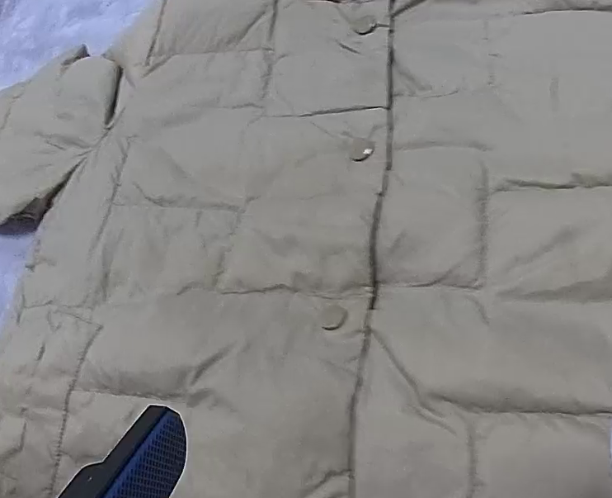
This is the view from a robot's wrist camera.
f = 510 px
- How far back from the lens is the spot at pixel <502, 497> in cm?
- 18.5 centimetres
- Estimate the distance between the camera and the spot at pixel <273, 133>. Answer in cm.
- 32.1 centimetres
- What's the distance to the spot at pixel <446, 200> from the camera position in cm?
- 25.8 centimetres
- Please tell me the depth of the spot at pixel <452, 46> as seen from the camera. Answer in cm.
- 29.7 centimetres
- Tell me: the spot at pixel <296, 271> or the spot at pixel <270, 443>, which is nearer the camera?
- The spot at pixel <270, 443>
